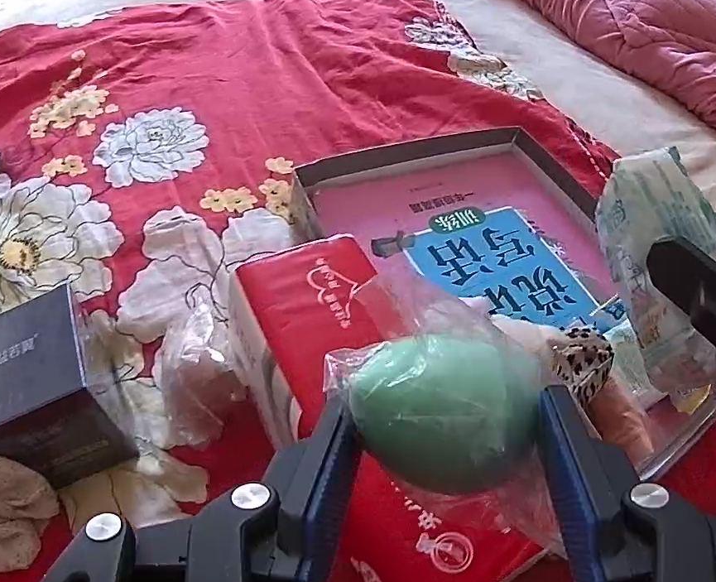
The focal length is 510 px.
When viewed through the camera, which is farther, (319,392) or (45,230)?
(45,230)

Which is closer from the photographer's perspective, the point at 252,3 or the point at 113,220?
the point at 113,220

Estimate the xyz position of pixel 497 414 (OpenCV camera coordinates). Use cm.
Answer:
(2.8, 2.6, 9.9)

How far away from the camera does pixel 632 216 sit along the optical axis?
13.8cm

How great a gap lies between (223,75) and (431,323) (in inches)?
18.13

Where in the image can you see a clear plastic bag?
[438,418]

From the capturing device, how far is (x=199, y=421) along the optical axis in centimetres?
23.8

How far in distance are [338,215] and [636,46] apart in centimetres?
58.9

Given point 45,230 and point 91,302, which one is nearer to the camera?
point 91,302

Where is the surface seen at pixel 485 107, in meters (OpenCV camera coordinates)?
(0.125, -0.186, 0.479)

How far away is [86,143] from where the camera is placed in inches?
15.81

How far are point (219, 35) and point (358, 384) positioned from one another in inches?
21.82

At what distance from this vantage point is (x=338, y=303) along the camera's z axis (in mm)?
229

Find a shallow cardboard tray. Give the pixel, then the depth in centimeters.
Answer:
(541,153), 42.1 centimeters

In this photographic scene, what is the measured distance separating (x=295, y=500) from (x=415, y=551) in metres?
0.107

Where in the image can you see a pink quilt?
(665, 21)

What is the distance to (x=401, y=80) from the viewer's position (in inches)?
19.14

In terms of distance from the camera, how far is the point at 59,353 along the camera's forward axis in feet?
0.714

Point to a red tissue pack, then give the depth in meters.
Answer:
(343,319), 0.224 meters

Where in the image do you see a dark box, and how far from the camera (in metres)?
[36, 377], 0.209 metres

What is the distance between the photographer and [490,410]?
99 mm

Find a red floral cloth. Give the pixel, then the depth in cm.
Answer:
[127, 79], 46.6 cm

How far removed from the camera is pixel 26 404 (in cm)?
19.9
